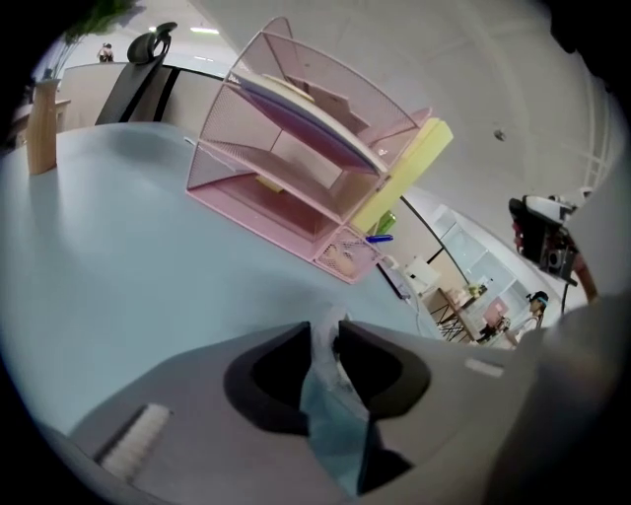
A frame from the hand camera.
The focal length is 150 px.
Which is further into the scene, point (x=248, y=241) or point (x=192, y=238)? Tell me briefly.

Point (x=248, y=241).

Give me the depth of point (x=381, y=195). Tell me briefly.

Estimated at 236 mm.

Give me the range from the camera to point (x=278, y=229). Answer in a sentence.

It's 253 mm away.

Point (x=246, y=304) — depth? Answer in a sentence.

It's roughly 125 mm from the lens.

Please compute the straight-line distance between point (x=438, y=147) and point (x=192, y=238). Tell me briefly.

382 mm or so.

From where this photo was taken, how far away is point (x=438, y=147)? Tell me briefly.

Roughly 181 mm.

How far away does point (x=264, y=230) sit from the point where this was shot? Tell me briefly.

Depth: 224 mm.

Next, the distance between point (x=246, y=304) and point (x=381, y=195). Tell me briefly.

~251 mm

